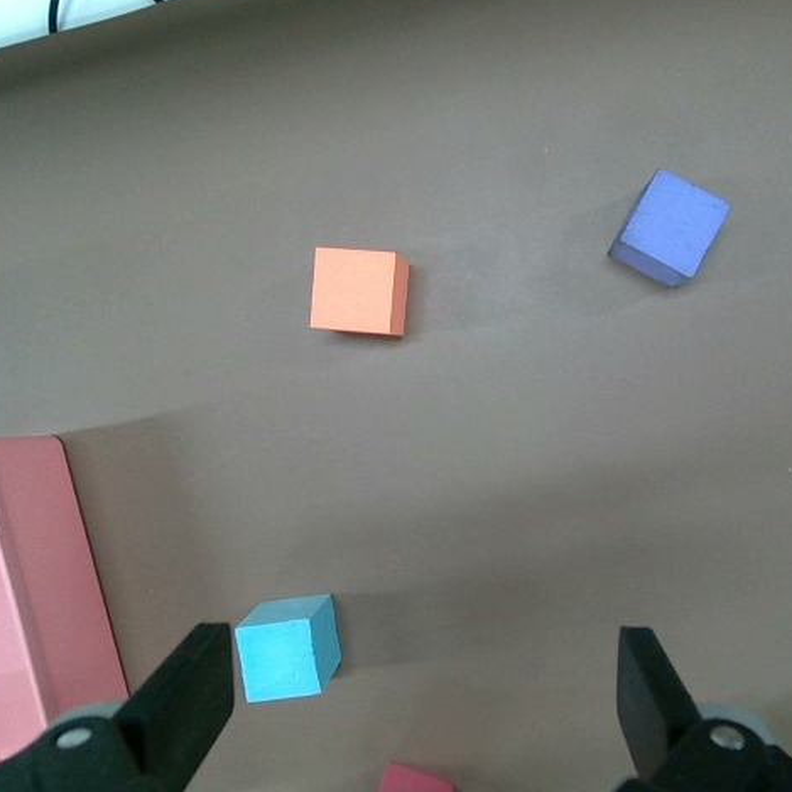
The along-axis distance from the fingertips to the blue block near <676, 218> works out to 31.6 centimetres.
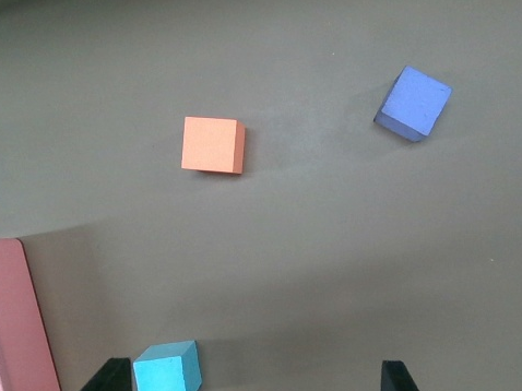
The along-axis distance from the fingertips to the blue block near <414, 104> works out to 31.7 centimetres.
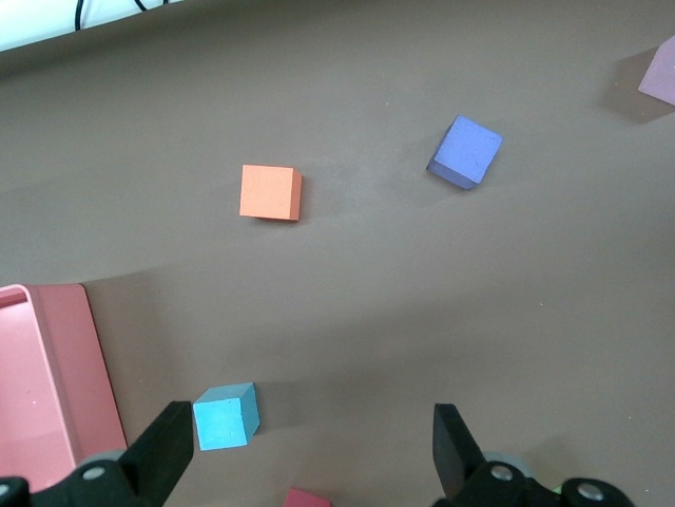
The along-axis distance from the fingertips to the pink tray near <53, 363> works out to 29.8 centimetres.
